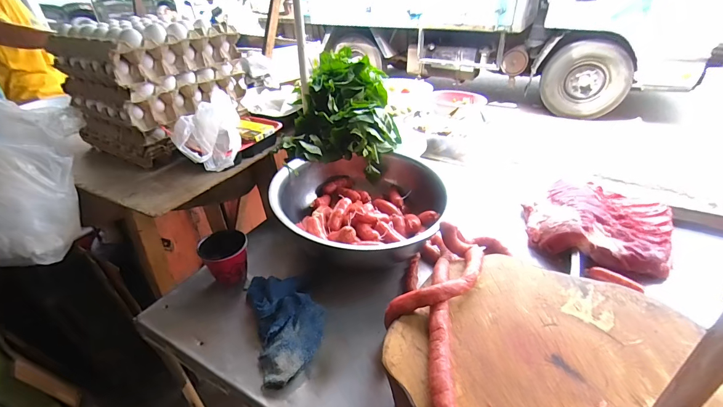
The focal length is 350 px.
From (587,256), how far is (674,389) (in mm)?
393

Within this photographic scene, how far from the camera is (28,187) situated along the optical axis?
611 mm

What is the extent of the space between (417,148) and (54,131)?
33.21 inches

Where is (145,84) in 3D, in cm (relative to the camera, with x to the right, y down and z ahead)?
(-42.5, -23.5, 68.1)

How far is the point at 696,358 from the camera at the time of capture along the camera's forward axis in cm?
32.0

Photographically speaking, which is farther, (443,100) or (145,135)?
(443,100)

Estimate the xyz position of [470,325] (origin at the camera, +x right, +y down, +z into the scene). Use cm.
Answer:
(15.3, 17.1, 48.7)

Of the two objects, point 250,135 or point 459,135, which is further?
point 459,135

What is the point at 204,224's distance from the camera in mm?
1333

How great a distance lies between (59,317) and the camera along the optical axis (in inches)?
36.91

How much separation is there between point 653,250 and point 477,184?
447 millimetres

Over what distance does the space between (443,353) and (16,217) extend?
74.5 centimetres

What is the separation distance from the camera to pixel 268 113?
90.1 centimetres

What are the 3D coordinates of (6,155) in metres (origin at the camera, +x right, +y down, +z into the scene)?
(-0.603, -0.081, 0.588)

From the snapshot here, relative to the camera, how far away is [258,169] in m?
0.893

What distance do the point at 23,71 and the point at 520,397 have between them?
192.8 cm

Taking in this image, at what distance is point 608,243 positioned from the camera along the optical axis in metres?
0.689

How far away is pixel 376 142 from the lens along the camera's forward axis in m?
0.830

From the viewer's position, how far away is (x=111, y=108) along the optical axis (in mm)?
711

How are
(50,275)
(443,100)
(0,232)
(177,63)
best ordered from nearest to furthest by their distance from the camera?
(0,232), (177,63), (50,275), (443,100)

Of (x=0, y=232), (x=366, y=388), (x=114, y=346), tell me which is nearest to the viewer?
(x=366, y=388)

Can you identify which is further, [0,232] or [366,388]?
[0,232]

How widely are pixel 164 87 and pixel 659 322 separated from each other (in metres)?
0.951
